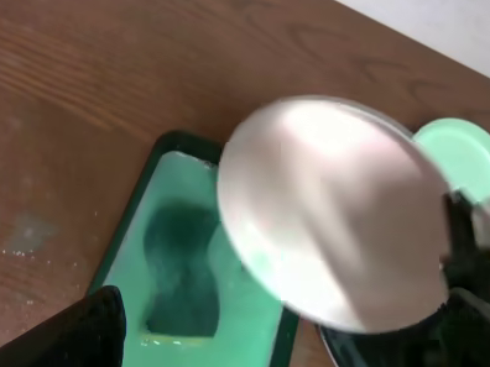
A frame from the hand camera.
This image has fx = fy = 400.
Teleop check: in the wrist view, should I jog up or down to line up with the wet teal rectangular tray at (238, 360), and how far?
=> Go 25.7 cm down.
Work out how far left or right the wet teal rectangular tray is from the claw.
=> Maybe 4.2 cm to the left.
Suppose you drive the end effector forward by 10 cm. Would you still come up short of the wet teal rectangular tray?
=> Yep
